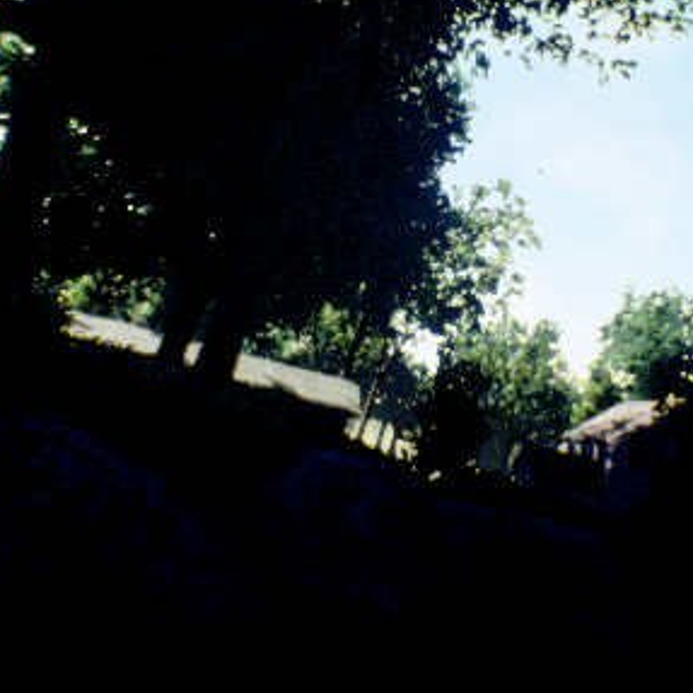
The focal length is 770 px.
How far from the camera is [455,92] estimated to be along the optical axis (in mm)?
35796

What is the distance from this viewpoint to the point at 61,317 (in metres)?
17.9

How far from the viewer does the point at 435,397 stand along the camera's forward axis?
3897cm

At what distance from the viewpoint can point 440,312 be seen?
209 feet

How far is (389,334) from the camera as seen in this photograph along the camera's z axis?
62.3m

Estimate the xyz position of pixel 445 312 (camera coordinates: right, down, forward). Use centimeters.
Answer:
(839, -296, 6368)

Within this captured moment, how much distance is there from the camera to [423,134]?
36.2 metres

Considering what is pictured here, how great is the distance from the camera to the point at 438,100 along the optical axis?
34.9m

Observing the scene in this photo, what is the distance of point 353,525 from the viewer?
12.4 m

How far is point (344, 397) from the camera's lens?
5203cm
